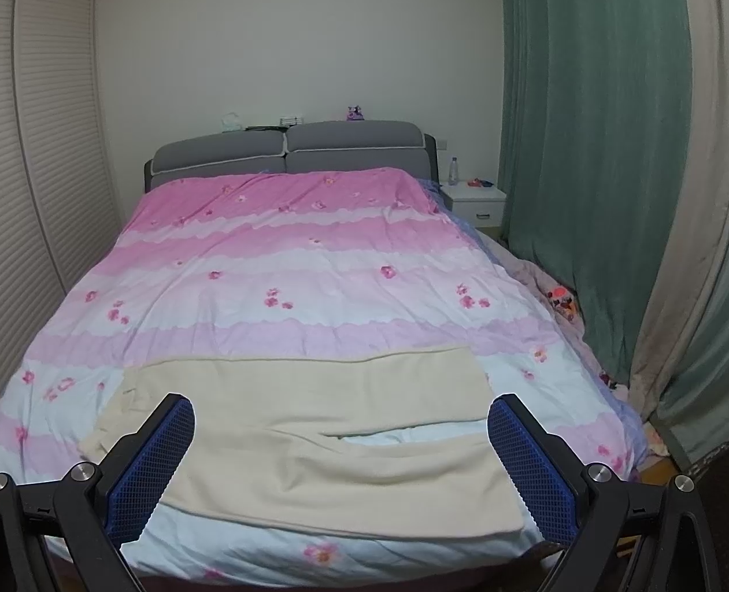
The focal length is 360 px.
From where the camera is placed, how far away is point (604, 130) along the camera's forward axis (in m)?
1.353

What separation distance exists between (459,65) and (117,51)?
2491 mm

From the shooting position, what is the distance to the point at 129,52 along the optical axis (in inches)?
64.85

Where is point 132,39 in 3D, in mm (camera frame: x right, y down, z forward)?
(-1591, -1807, 1596)

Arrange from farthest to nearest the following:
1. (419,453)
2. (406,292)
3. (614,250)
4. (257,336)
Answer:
(614,250), (406,292), (257,336), (419,453)

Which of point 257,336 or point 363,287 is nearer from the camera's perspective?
point 257,336

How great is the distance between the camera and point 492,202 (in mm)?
2399

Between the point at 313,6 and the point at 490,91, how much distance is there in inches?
55.68

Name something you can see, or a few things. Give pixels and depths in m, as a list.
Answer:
- small toy (561, 299): 1.807 m

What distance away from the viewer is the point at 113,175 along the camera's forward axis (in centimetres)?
210.2

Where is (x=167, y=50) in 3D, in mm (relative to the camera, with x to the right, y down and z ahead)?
(-1321, -1689, 1729)

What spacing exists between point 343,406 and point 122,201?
253.6 centimetres

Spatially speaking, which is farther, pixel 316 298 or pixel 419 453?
pixel 316 298

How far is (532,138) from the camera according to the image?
191.1 centimetres

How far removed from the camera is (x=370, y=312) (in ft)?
3.309

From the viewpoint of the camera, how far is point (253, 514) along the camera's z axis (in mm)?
525

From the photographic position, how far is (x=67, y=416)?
0.641 metres

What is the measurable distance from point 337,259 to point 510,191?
5.499 feet
